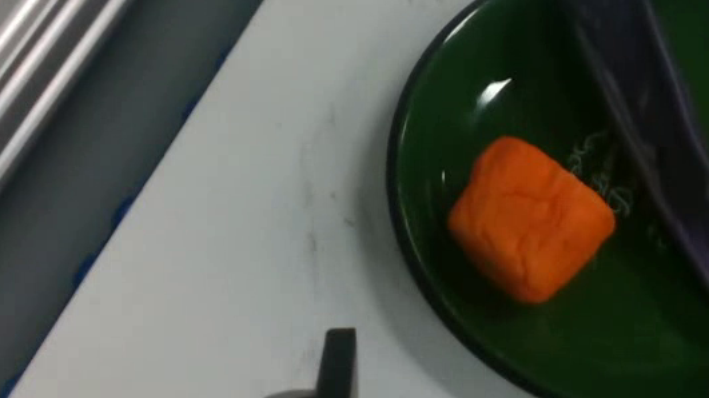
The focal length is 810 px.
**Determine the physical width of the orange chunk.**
0.058 m

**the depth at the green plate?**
0.349 m

